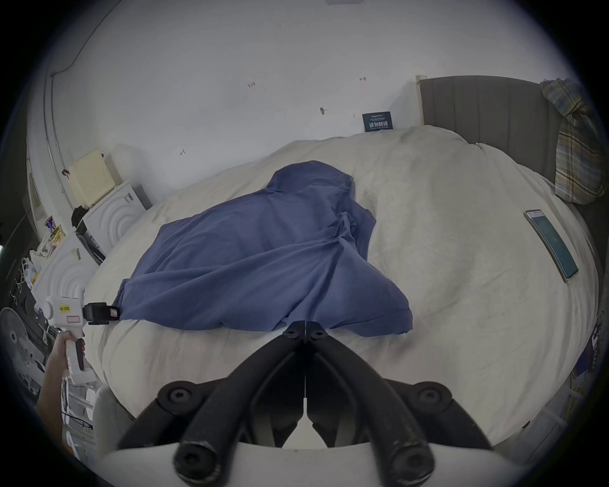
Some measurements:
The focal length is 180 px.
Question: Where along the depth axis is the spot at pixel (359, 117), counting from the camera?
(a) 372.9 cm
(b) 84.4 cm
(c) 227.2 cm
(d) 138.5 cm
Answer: b

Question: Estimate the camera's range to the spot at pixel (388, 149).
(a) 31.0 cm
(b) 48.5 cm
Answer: b

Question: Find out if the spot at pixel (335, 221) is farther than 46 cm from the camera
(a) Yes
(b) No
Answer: b

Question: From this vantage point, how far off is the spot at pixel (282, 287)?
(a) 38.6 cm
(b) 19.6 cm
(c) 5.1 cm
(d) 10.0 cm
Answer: b

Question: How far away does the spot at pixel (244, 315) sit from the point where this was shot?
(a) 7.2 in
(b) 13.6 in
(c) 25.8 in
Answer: a

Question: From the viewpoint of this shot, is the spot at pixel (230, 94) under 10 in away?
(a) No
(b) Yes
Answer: a

